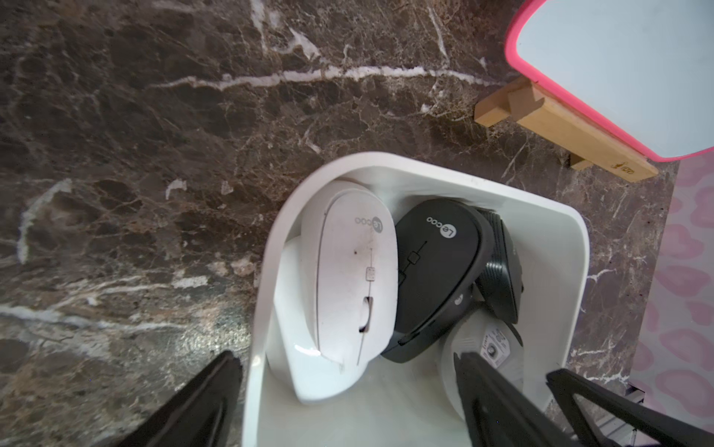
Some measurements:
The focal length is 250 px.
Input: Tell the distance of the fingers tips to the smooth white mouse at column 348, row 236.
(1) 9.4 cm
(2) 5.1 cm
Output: 2
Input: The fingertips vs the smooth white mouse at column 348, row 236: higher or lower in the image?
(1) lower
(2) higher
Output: 1
